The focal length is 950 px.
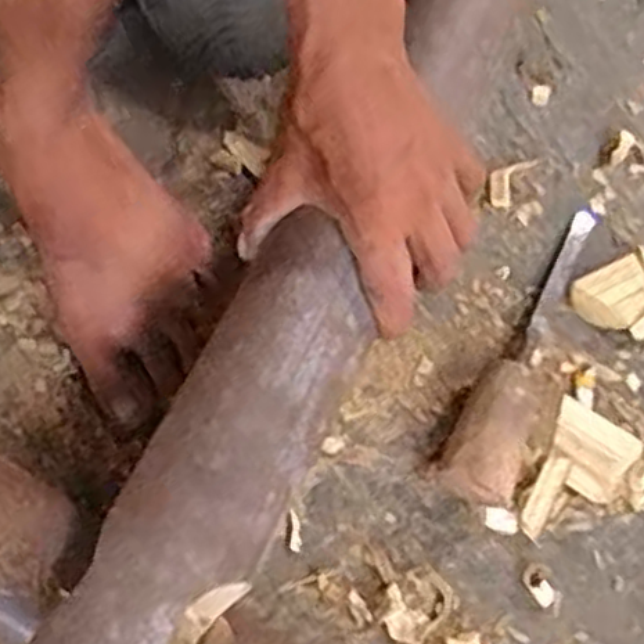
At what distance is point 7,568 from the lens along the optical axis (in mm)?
471

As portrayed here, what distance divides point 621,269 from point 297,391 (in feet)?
0.86

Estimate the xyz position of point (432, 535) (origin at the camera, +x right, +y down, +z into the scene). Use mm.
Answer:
(63, 123, 555)

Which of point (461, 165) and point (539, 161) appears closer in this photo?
point (461, 165)

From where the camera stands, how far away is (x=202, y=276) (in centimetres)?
58.2

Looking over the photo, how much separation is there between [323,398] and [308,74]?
16.1cm

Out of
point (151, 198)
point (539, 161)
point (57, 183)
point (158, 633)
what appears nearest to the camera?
point (158, 633)

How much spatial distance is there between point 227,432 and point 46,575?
4.82 inches

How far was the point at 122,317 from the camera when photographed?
548 millimetres

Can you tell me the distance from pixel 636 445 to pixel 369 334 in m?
0.20

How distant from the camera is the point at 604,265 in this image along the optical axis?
0.62 metres

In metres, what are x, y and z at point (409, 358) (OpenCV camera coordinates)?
(0.053, 0.022, 0.592)

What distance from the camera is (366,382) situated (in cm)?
58.3

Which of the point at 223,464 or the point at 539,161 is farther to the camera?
the point at 539,161

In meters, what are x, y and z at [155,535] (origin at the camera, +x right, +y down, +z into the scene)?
(-0.076, 0.098, 0.435)

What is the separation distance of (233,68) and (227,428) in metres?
0.28

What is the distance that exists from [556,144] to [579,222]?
62mm

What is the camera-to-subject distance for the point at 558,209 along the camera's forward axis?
639 millimetres

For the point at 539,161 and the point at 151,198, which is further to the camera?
the point at 539,161

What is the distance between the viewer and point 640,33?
702 mm

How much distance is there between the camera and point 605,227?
2.088 feet

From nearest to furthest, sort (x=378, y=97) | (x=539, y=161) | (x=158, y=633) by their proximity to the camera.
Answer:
(x=158, y=633) → (x=378, y=97) → (x=539, y=161)

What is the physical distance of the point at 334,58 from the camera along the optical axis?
464 mm
